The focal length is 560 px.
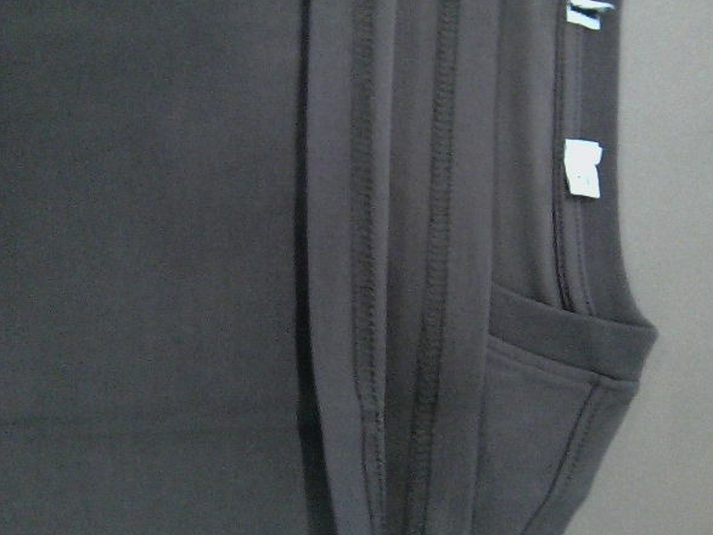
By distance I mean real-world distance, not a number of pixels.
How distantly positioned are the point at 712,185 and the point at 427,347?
118 millimetres

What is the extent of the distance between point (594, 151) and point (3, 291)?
192 millimetres

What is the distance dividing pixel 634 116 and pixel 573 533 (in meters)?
0.14

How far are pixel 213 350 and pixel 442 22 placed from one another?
0.427ft

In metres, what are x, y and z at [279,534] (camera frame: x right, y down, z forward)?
(-0.024, 0.082, 0.172)

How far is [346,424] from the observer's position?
175 millimetres

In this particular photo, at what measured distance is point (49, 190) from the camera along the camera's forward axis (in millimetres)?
171

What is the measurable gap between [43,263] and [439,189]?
0.406ft

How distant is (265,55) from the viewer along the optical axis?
18.0 centimetres

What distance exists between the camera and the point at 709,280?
0.19 m

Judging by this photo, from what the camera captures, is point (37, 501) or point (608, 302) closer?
point (37, 501)

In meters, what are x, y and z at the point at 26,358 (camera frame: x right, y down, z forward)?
(-0.097, 0.027, 0.167)

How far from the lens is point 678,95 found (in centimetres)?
19.7

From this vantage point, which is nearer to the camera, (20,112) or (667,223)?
(20,112)

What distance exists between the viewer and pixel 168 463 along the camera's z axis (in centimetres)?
17.0

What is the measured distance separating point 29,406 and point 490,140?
6.47 inches

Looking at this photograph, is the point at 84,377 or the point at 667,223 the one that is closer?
the point at 84,377

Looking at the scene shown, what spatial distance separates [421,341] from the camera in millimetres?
180

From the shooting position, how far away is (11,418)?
166 mm

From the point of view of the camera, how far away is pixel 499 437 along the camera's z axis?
0.18 metres

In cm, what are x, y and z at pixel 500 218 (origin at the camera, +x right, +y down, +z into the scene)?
(4.8, -1.6, 18.6)
